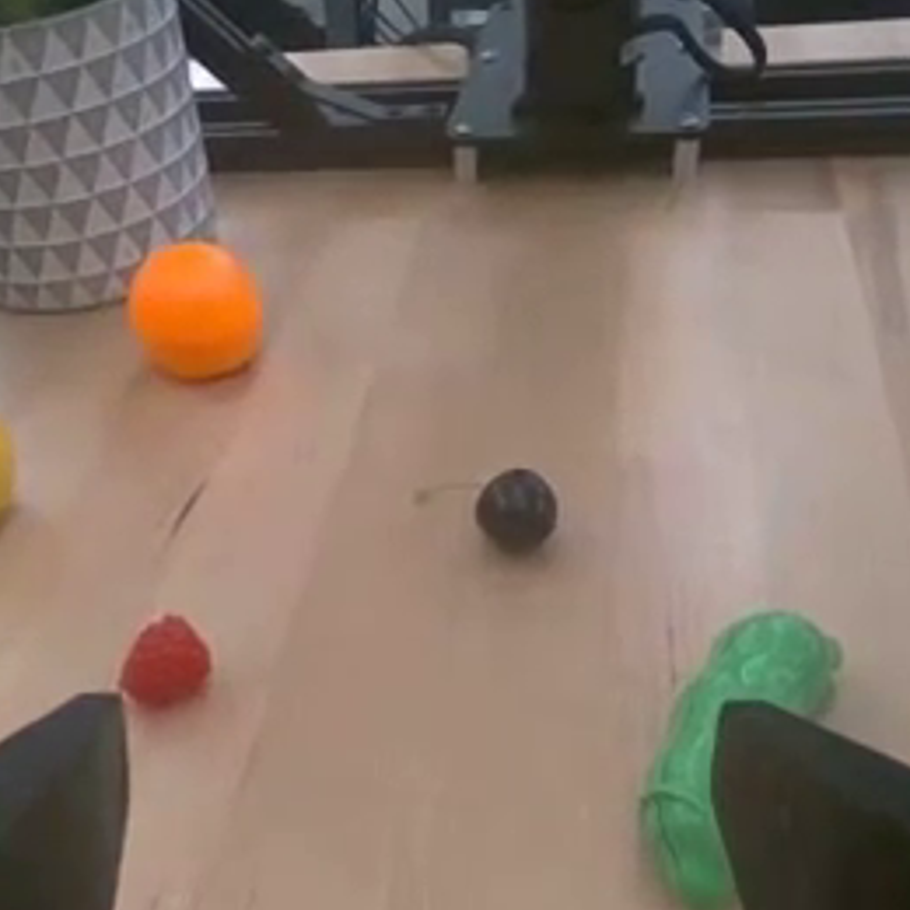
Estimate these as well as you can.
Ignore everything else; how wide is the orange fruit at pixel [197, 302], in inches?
2.0 inches

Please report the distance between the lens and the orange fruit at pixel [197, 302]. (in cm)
44.4 centimeters

